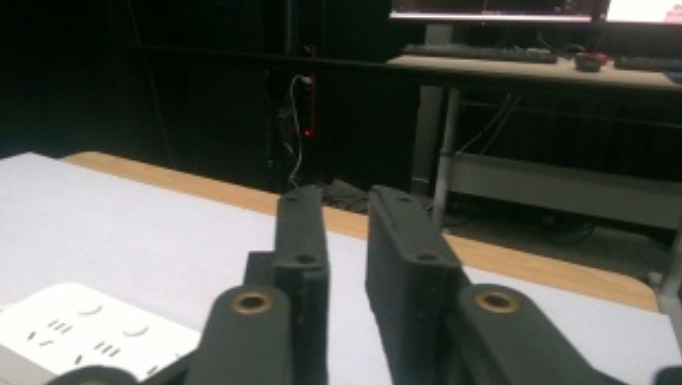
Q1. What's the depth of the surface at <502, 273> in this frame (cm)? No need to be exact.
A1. It's about 48 centimeters away.

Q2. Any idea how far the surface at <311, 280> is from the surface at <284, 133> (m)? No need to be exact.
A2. I'd say 2.24 meters.

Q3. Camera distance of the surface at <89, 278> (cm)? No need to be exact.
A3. About 39 centimeters from the camera.

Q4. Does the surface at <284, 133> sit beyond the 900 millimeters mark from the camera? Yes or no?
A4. Yes

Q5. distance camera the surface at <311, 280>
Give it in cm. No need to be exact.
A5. Looks like 7 centimeters.

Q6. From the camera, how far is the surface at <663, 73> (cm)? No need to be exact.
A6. 130 centimeters or so.

